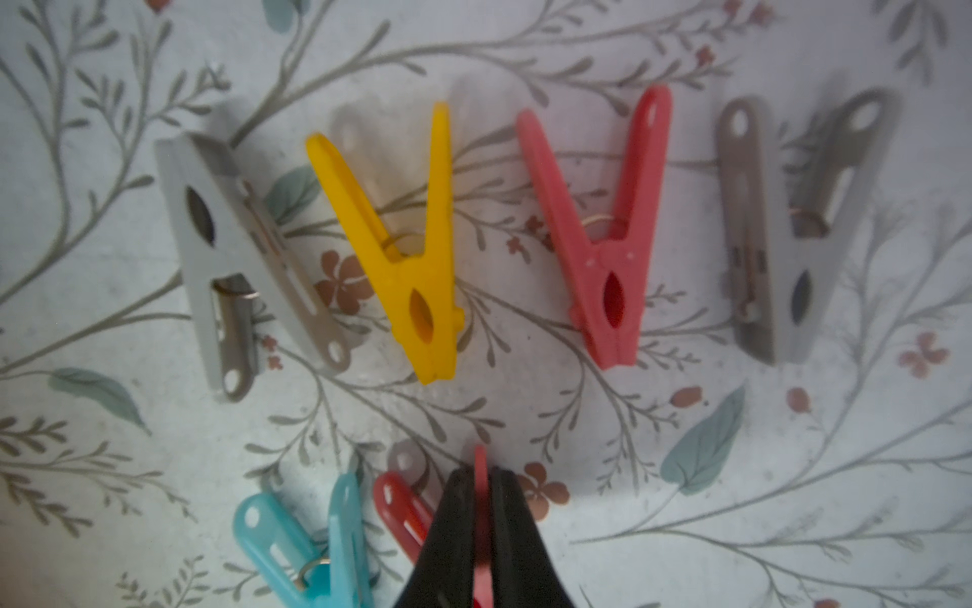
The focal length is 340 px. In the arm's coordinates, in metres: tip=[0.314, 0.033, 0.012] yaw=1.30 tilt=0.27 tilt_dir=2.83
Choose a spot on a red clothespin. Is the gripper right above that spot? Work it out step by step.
Red clothespin: at (403, 507)
Spot straight below the gripper: (484, 491)
Offset right in the picture ≈ -0.022 m
Offset up in the picture ≈ -0.005 m
Picture right, in the arm's axes = (cos(yaw), sin(yaw)) = (cos(1.30), sin(1.30)) = (0.267, 0.964)
Picture up, in the arm's axes = (-sin(yaw), cos(yaw)) = (-0.964, 0.267)
Move = offset right · picture right + offset up · picture up = -0.022 · (0.267, 0.964) + (-0.005) · (-0.964, 0.267) = (-0.001, -0.023) m
New position = tip + move = (0.314, 0.033) + (-0.001, -0.023) = (0.313, 0.010) m
Distance to move = √((-0.001)² + (-0.023)²) = 0.023 m
Lined up (within 0.02 m)? 0.023 ≥ 0.02, so no
